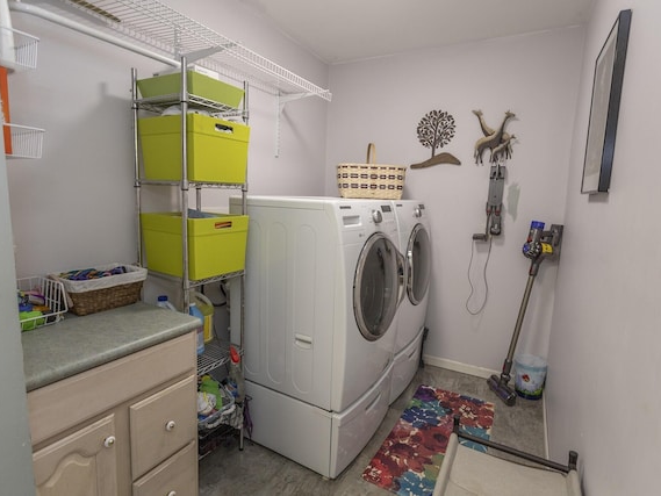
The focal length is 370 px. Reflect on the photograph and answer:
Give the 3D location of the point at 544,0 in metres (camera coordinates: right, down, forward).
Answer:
(1.22, -1.41, 2.07)

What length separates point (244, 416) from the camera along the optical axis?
6.69 feet

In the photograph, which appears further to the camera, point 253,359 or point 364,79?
point 364,79

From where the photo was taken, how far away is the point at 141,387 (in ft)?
4.04

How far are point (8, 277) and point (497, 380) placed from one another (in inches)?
114

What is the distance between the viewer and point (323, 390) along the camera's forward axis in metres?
1.79

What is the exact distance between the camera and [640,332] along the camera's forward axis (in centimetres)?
76

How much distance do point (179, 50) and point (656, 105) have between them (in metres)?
1.85

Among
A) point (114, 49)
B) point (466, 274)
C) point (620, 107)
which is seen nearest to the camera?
point (620, 107)

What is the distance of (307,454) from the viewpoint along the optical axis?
1882 millimetres

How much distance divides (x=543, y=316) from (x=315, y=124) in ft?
7.65

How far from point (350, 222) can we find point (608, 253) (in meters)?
1.00

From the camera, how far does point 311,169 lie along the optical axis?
3166 mm

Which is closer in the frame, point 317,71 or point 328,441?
point 328,441

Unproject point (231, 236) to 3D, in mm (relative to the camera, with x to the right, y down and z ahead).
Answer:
(-471, -56, 1775)

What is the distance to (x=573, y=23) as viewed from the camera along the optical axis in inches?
92.6

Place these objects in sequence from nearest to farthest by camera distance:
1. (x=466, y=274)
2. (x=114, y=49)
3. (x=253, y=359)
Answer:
(x=114, y=49)
(x=253, y=359)
(x=466, y=274)

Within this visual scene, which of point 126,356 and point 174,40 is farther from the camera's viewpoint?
point 174,40

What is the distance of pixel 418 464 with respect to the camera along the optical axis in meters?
1.96

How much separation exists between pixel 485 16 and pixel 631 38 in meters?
1.42

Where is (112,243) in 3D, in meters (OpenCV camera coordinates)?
(-1.01, -0.02, 1.72)

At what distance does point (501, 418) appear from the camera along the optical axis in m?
2.39

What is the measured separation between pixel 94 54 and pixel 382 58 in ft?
7.06
